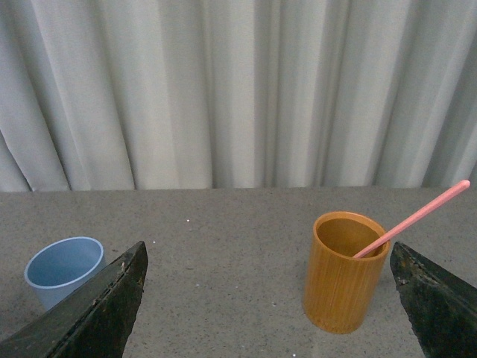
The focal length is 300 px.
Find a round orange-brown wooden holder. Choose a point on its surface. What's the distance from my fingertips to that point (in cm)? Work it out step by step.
Where the fingertips would meet: at (262, 249), depth ~ 10.0 cm
Round orange-brown wooden holder: at (343, 287), depth ~ 32.5 cm
Forward = object depth - fingertip depth = 32.5 - 10.0 = 22.5 cm
Right of the fingertips ~ 10.7 cm
Down from the fingertips ~ 9.3 cm
Straight-line distance = sqrt(forward**2 + right**2 + down**2) = sqrt(22.5**2 + 10.7**2 + 9.3**2) = 26.6 cm
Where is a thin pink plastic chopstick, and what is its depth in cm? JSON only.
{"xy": [414, 218], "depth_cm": 30.0}
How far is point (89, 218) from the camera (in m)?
0.564
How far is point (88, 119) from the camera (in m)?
0.557
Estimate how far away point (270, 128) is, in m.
0.642
